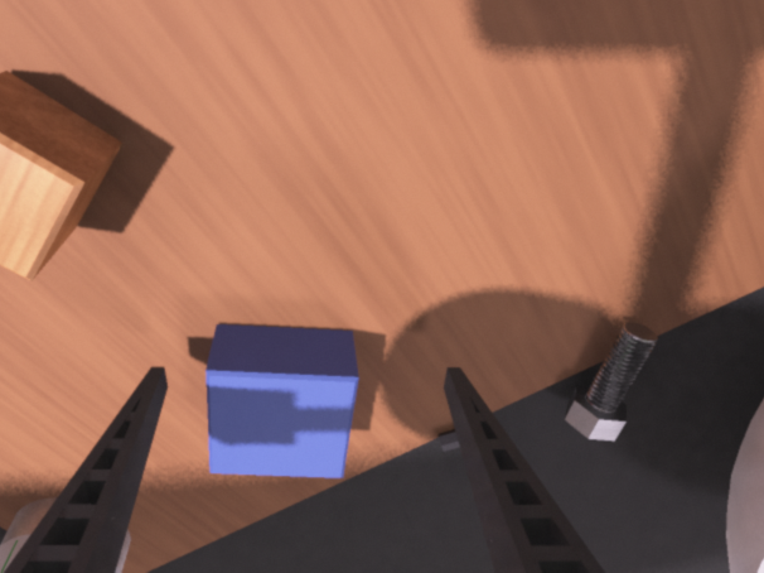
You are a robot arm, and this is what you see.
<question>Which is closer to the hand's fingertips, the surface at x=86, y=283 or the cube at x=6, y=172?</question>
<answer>the surface at x=86, y=283</answer>
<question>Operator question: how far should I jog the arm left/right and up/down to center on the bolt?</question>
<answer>96 millimeters right, then 10 millimeters down</answer>
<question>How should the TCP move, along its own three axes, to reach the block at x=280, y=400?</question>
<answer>7 millimeters left, then 2 millimeters down, then 7 millimeters back</answer>
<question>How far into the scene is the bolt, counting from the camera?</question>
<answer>approx. 166 millimeters</answer>
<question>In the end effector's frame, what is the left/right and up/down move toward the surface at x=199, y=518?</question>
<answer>44 millimeters left, then 91 millimeters down</answer>
